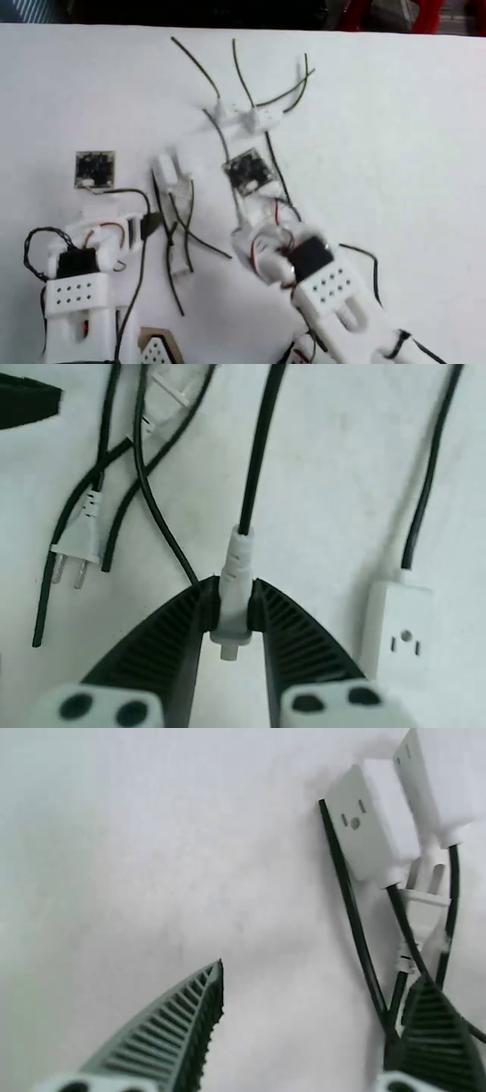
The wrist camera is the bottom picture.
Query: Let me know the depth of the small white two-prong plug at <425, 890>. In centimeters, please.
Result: 15.2
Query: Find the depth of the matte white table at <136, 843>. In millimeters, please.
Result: 165
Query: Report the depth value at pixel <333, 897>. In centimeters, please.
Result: 15.6
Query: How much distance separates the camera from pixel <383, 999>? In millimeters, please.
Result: 149
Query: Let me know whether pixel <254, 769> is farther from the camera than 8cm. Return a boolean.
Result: true
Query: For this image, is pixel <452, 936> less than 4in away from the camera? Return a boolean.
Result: false
